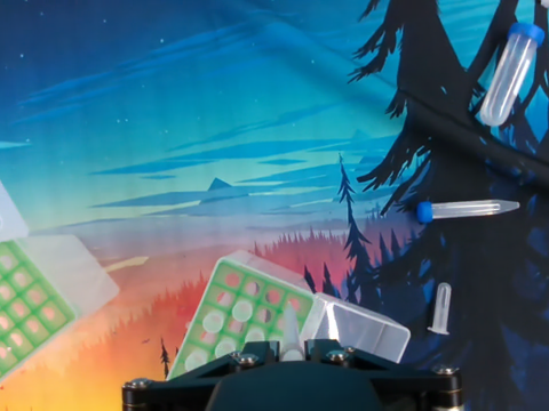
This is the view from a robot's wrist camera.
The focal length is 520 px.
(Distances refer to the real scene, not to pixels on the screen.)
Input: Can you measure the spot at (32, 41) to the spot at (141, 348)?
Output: The real-world distance between the spot at (32, 41) and the spot at (141, 348) is approximately 14in.
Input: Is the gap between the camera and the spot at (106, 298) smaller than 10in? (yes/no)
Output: No
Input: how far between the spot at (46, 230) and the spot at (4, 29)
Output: The spot at (46, 230) and the spot at (4, 29) are 8in apart.
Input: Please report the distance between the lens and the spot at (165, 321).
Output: The range from the camera to the spot at (165, 321) is 22in.
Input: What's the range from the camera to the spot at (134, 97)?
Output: The camera is separated from the spot at (134, 97) by 22in.
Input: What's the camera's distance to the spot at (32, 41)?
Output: The spot at (32, 41) lies at roughly 22in from the camera.
